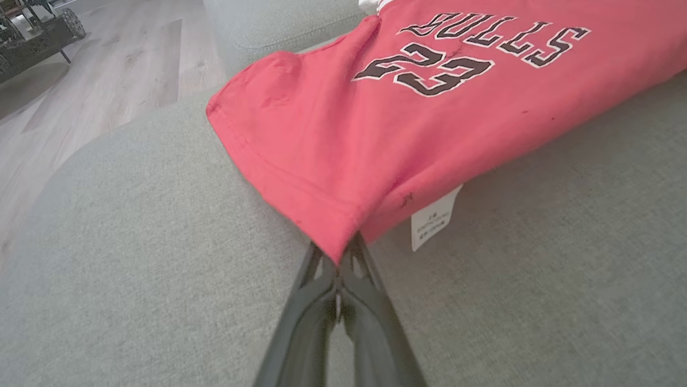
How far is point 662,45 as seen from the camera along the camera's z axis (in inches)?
8.07

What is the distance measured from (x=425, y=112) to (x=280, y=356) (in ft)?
0.55

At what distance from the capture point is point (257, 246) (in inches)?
7.96

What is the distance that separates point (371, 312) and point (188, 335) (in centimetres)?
14.4

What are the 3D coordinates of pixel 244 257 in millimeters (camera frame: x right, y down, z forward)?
(-59, 38, 198)

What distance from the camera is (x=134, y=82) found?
1525 millimetres

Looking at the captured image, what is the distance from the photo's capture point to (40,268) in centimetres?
24.3

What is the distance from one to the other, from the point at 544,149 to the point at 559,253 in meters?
0.07

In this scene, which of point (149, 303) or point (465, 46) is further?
point (465, 46)

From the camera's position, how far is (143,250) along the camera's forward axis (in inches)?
8.74

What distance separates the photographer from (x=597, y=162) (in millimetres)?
196

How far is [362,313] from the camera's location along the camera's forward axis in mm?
72

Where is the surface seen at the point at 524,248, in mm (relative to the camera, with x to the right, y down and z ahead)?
(92, 28, 171)

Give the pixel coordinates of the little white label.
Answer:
[436, 220]

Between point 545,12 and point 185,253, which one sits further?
point 545,12

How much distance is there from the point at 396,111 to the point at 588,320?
0.464 ft

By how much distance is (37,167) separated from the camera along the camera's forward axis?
114.3cm

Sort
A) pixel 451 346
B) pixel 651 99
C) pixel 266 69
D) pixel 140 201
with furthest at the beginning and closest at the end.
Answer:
1. pixel 266 69
2. pixel 140 201
3. pixel 651 99
4. pixel 451 346
